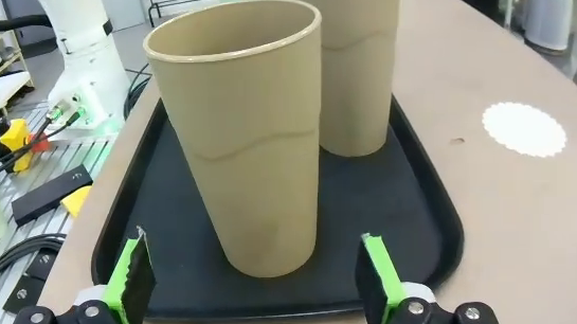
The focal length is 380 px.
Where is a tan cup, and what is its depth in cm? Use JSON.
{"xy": [236, 66], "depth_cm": 14.5}
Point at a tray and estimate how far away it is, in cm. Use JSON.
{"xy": [386, 193], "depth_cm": 28.1}
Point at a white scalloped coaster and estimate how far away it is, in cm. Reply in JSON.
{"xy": [525, 129], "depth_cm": 31.7}
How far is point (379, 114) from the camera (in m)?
0.304
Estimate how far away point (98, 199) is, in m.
0.331
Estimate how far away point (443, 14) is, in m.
0.617
